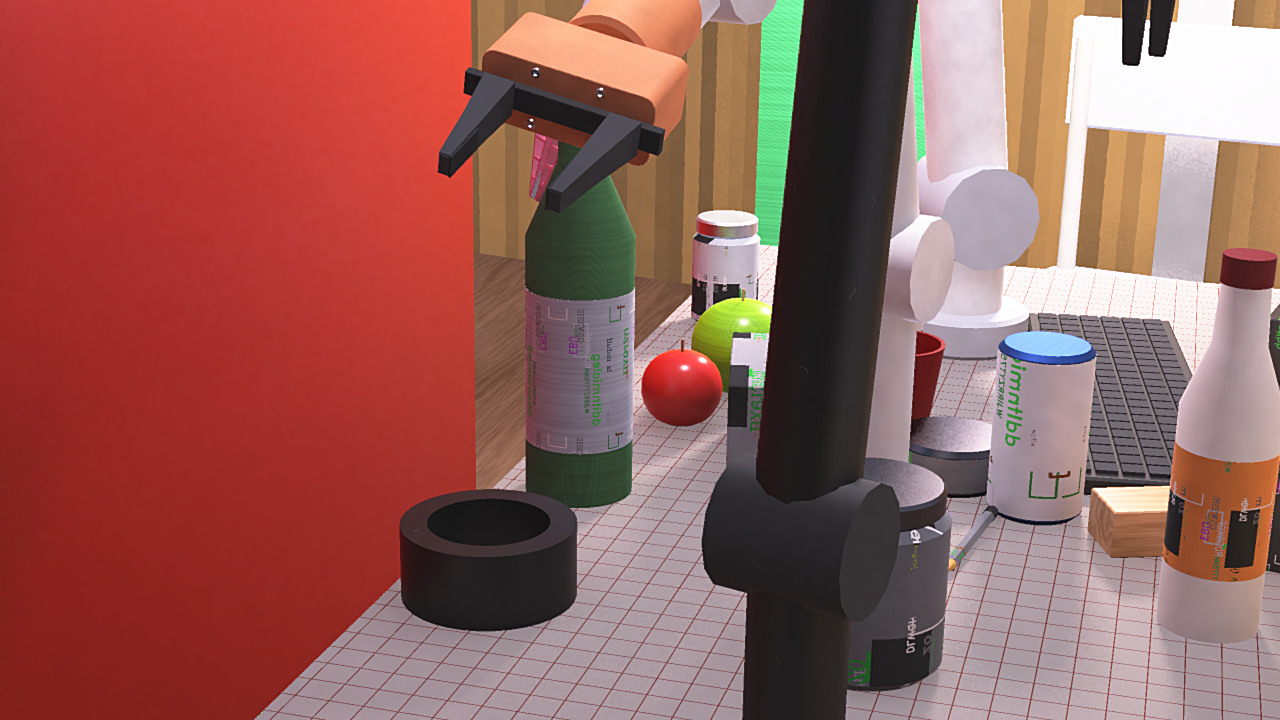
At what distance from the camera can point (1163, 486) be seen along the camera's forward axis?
49.58 inches

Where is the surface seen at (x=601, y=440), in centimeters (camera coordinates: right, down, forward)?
(-2.7, 5.6, 128.1)

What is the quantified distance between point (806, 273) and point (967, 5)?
90.3cm

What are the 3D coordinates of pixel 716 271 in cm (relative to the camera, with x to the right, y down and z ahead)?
(7.0, -8.1, 169.8)

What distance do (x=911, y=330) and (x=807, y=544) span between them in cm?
49.8

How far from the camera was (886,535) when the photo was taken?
2.485ft

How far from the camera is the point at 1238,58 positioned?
271.7cm

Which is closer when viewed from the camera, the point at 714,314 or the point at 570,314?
the point at 570,314

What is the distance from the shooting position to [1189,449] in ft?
3.559

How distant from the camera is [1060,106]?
13.187ft

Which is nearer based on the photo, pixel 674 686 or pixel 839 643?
pixel 839 643

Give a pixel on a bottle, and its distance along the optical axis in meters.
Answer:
(580, 347), 1.257 meters

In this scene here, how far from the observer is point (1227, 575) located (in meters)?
1.091

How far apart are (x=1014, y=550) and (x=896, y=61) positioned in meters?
0.595

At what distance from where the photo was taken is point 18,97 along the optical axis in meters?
1.277

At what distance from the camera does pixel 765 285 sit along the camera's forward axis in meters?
1.870

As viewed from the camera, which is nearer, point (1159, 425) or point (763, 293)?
point (1159, 425)

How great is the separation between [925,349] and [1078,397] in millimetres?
206
